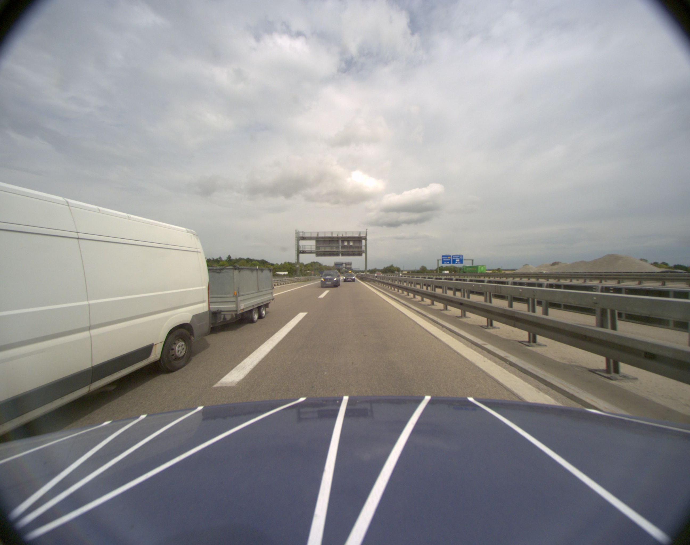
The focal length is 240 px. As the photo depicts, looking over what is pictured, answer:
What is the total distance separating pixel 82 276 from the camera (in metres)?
2.60

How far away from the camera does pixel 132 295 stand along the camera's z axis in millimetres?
3153

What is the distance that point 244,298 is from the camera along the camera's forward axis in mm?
6517

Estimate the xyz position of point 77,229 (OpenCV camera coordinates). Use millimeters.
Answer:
(-2930, -498, 2644)

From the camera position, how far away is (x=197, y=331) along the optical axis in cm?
443

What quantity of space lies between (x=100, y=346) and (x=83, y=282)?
2.43 ft

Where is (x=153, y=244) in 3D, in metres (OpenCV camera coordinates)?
(-2.92, -0.46, 3.67)

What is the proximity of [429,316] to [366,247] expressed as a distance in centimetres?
4443

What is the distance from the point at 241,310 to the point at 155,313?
301 cm

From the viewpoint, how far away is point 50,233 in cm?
239

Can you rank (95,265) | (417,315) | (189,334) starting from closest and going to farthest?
(95,265)
(189,334)
(417,315)

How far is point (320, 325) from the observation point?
25.3 feet

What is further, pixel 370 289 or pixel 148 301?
pixel 370 289

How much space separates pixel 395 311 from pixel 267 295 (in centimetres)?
511

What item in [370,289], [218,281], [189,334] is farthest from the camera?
[370,289]

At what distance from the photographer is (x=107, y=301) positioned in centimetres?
284

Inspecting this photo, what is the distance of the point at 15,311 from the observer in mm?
2061

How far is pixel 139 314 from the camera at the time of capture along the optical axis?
325cm

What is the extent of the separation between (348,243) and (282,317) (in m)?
44.7

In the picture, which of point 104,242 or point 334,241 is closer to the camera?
point 104,242

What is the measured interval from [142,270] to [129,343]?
3.23ft

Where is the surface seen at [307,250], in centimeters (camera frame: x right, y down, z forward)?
(-840, -535, 5188)

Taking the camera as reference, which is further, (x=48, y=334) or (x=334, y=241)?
(x=334, y=241)
